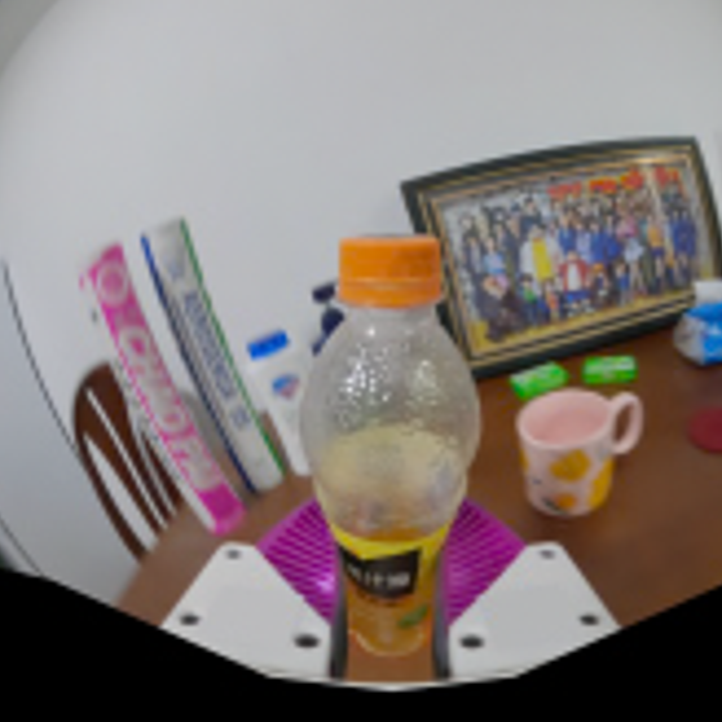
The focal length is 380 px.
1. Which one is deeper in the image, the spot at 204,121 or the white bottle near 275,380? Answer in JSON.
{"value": "spot at 204,121"}
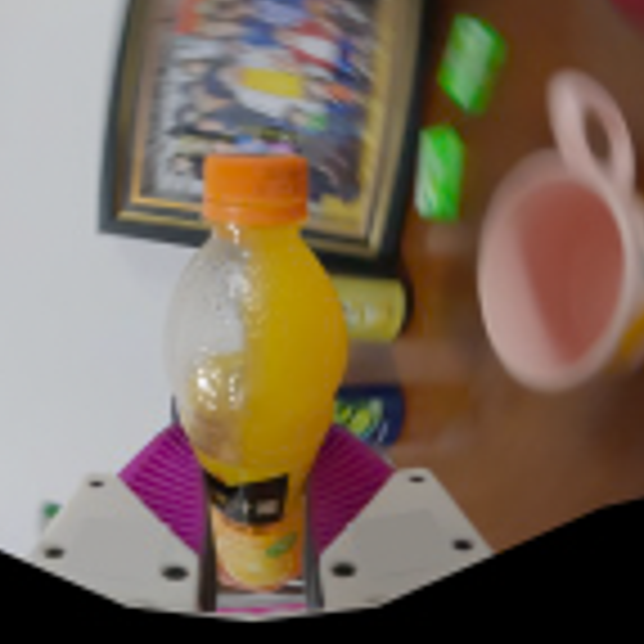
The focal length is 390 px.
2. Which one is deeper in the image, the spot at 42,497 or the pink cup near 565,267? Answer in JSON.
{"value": "spot at 42,497"}
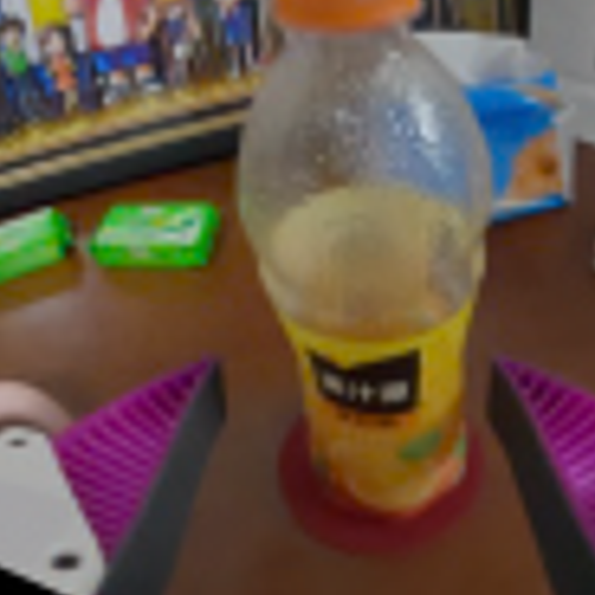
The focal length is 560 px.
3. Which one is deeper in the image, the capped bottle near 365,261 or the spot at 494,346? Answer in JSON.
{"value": "spot at 494,346"}
